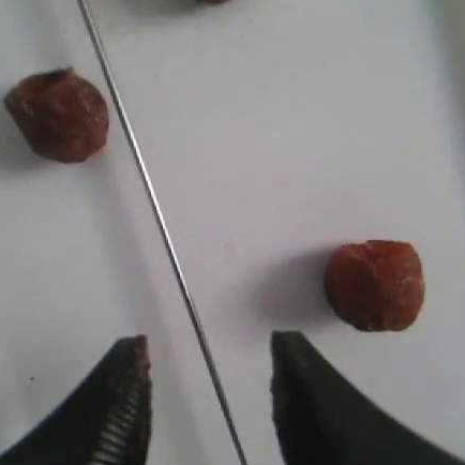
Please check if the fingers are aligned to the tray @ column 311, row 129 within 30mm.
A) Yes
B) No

B)

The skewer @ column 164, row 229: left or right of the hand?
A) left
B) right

A)

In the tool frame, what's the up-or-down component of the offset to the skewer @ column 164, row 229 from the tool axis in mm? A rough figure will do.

up: 16mm

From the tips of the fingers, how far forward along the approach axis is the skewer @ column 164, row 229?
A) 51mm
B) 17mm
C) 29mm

A)

